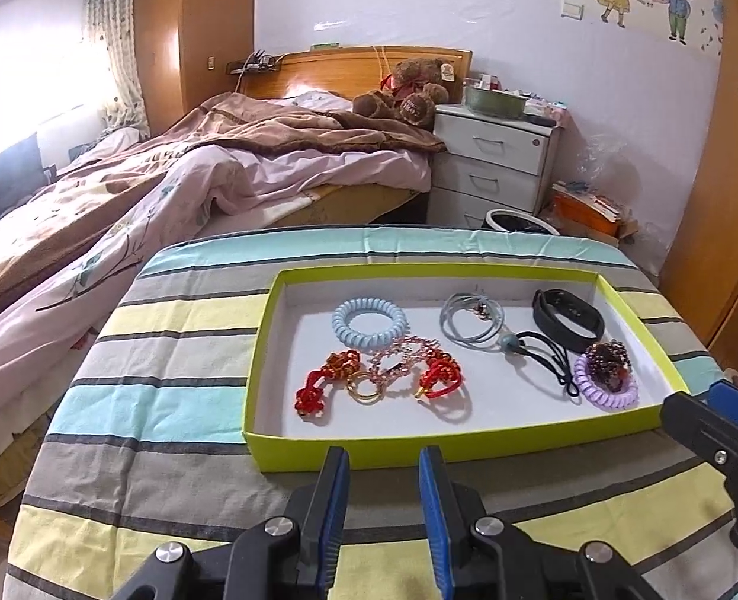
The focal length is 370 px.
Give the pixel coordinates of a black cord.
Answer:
(552, 363)

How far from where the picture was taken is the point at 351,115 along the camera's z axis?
1220mm

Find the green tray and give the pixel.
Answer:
(451, 449)

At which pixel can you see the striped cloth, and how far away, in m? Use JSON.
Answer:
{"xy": [155, 482], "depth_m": 0.158}

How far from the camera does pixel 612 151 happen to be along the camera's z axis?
3.900 ft

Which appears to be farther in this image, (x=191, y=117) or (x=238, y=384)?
(x=191, y=117)

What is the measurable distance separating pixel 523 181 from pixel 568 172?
16.45 inches

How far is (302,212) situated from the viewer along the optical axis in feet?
2.800

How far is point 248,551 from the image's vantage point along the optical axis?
0.061 meters

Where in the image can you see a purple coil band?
(605,396)

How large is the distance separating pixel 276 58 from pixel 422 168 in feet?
4.678

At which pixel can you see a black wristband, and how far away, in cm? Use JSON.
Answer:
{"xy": [568, 314], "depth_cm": 27.8}

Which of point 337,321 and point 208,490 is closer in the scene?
point 208,490

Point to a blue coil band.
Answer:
(371, 323)

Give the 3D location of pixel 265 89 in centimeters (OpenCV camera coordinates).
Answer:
(-63.9, -132.9, 192.5)

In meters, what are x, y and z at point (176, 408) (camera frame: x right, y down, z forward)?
(-0.125, 0.064, 0.202)

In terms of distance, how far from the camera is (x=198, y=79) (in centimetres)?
176.4

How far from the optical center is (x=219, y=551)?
0.065m

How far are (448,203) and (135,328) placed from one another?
3.897 feet

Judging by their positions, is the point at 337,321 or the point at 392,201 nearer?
the point at 337,321

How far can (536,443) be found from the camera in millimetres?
170

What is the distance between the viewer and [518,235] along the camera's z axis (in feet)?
1.297

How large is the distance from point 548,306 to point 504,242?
137 mm
